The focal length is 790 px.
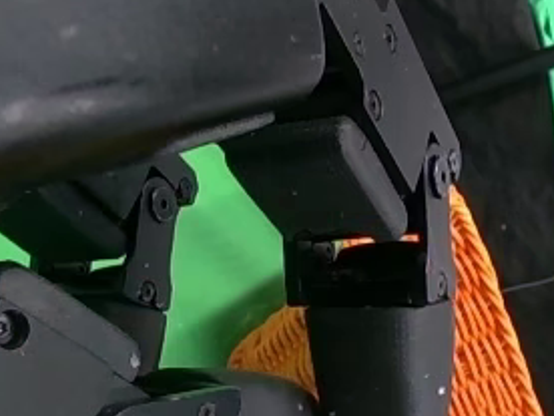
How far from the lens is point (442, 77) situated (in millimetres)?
881

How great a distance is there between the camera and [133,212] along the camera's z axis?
0.13 meters

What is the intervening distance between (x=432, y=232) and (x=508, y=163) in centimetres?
78.2

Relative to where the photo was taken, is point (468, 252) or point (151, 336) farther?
point (468, 252)

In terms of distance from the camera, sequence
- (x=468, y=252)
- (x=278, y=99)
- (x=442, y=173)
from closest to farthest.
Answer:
1. (x=278, y=99)
2. (x=442, y=173)
3. (x=468, y=252)

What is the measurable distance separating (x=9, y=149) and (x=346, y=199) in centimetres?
6.4

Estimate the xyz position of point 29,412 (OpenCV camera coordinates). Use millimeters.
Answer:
(-27, 22, 86)

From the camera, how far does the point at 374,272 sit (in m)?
0.13

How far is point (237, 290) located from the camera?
372 mm

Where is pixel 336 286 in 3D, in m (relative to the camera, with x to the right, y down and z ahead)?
(0.010, 0.014, 0.135)

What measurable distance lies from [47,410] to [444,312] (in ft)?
0.23

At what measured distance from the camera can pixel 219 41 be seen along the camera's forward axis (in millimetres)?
79

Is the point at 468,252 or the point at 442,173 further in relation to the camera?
the point at 468,252

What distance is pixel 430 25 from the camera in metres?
0.87

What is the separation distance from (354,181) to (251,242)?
11.09 inches

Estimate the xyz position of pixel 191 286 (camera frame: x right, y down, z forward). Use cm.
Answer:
(-3.6, 3.4, 34.1)

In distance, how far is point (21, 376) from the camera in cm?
8.5

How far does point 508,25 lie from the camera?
83.7cm

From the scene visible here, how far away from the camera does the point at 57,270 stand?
0.13 meters

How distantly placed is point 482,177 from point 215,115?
845 mm

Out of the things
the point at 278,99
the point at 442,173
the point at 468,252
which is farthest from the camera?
the point at 468,252

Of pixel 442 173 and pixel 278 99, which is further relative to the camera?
pixel 442 173
